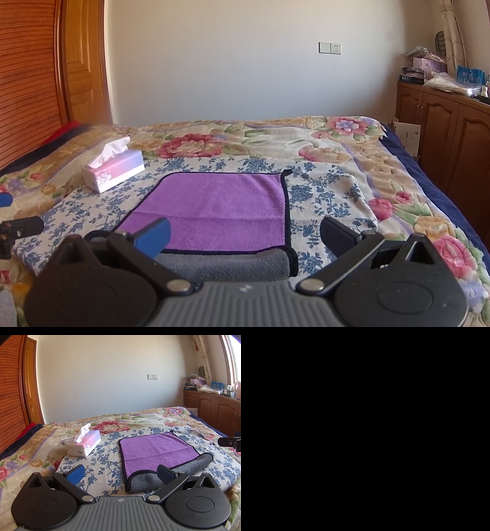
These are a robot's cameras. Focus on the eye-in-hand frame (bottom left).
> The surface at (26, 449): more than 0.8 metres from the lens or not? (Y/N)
N
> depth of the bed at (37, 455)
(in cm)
Around 45.4 centimetres
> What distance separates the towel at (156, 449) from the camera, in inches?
Around 15.9 inches
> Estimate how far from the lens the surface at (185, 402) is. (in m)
Around 1.626 metres
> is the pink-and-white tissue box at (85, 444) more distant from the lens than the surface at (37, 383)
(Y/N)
N
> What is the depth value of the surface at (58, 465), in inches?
Around 15.8 inches
